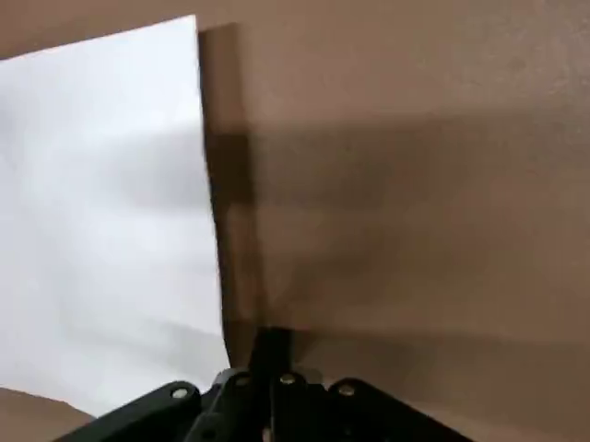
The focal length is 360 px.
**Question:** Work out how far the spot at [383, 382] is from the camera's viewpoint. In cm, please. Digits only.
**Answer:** 14

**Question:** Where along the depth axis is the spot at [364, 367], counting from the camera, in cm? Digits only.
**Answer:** 14

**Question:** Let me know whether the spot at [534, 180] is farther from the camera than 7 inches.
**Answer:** no

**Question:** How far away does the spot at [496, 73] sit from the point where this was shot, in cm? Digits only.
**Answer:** 10

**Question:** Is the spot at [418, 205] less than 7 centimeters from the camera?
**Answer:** no

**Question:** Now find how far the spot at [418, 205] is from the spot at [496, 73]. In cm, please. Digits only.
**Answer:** 4

